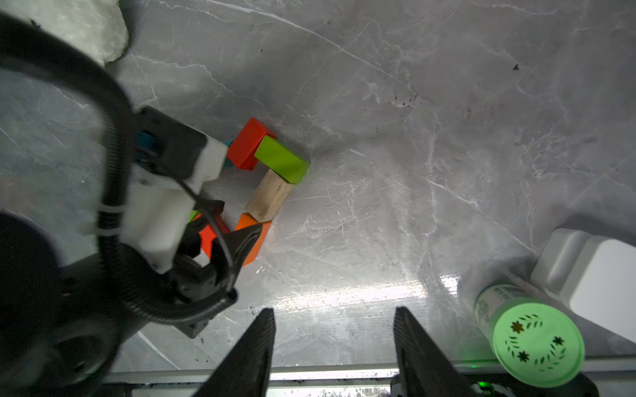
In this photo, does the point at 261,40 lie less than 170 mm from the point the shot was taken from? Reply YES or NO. NO
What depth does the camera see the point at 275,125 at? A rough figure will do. Around 31 cm
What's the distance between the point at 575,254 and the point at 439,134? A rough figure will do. Around 17 cm
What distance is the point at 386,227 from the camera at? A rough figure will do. Around 27 cm
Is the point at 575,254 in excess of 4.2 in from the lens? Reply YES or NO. YES
